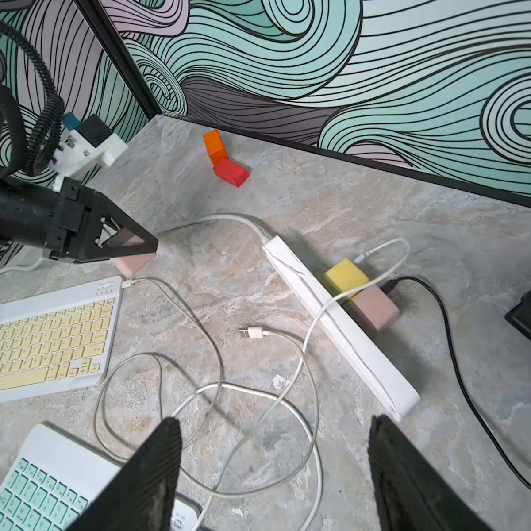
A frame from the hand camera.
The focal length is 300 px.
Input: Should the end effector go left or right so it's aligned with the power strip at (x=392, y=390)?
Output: That's right.
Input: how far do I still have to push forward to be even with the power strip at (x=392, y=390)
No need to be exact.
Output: 12 cm from the fingertips.
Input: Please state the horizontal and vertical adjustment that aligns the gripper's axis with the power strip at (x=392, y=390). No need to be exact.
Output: The gripper should go 11 cm to the right and 12 cm down.
